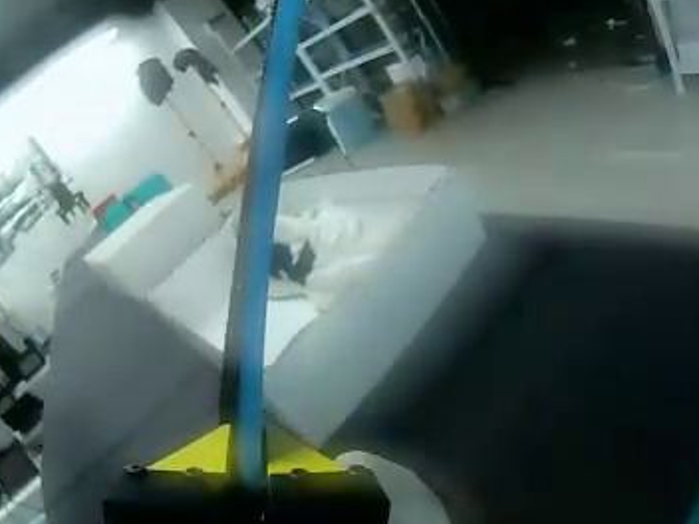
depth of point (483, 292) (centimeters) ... 39.3
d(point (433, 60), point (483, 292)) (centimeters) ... 317.9
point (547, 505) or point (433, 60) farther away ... point (433, 60)
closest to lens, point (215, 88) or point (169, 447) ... point (169, 447)
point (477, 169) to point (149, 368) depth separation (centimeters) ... 160.9
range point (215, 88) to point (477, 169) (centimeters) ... 329.8
